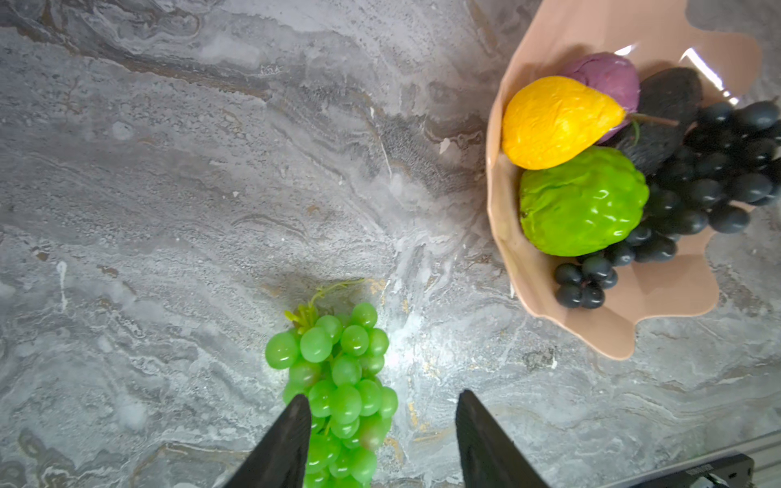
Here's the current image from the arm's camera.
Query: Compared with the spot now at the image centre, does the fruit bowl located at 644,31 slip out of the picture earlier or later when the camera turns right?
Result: later
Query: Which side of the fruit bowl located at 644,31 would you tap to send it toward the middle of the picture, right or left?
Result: right
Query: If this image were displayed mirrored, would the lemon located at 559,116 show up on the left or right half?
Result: left
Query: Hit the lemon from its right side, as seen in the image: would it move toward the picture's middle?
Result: yes
